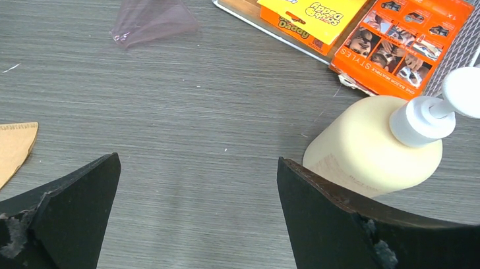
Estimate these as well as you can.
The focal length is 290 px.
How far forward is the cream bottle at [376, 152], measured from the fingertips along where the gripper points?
About 4.0cm.
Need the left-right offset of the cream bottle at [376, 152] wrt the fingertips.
Right by 13.2cm.
